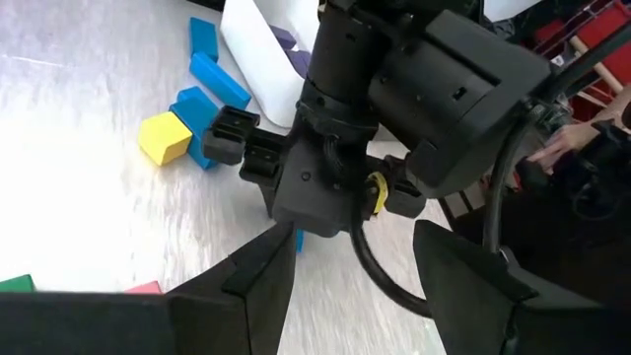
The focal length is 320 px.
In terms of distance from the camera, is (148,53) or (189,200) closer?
(189,200)

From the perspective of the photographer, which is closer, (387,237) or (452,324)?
(452,324)

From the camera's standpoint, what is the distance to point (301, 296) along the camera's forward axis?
0.957ft

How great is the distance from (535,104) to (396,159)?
136 millimetres

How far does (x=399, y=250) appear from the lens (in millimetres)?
392

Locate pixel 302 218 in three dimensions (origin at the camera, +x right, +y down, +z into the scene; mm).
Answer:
(-10, 22, 190)

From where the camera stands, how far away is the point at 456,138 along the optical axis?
0.132 metres

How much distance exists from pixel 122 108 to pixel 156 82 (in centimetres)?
5.1

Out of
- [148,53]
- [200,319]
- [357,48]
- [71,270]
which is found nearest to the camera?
[200,319]

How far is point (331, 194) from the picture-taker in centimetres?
19.4

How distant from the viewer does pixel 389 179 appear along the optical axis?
0.238m

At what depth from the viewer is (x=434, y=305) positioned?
8.9 cm

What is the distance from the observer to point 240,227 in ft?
0.965

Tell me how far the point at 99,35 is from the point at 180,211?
20.7 centimetres

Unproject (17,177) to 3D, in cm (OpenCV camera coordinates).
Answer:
(-21.2, -0.2, 22.3)

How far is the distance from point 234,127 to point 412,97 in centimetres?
14.2

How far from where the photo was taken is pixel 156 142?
0.886 feet

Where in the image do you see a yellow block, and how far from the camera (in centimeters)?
[162,137], 26.9 centimeters
